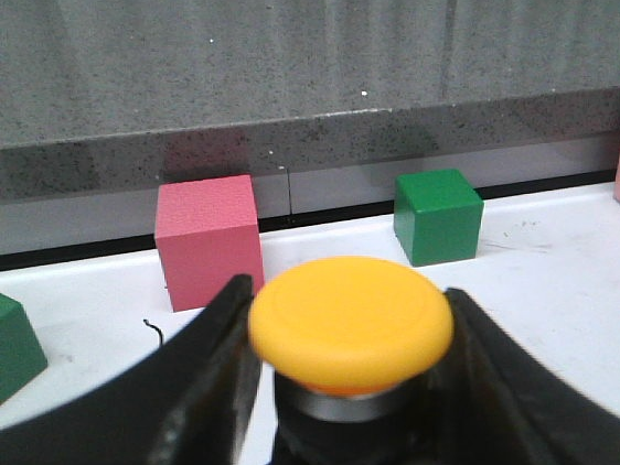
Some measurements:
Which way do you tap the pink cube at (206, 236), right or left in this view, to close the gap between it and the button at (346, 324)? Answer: Right
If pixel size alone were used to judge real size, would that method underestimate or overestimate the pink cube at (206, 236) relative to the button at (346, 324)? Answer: Underestimate
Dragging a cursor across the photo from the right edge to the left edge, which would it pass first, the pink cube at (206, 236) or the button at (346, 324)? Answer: The button
